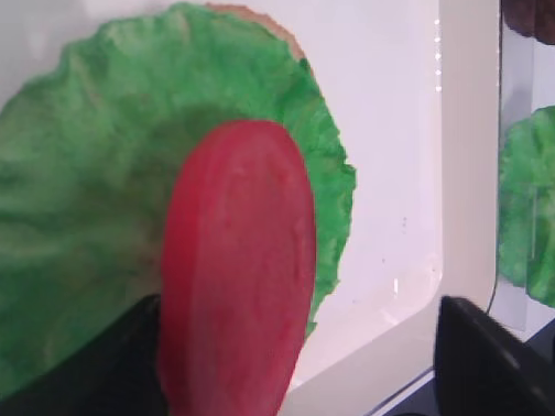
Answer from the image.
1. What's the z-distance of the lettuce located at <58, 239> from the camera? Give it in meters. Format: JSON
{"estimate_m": 0.130}
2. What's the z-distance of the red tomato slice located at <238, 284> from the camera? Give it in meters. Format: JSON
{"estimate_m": 0.116}
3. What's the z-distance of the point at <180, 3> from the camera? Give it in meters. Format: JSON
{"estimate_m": 0.140}
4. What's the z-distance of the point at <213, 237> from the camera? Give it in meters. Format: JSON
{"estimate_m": 0.107}
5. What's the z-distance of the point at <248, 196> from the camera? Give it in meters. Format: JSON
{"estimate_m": 0.118}
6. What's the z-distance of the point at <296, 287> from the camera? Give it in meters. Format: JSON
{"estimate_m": 0.142}
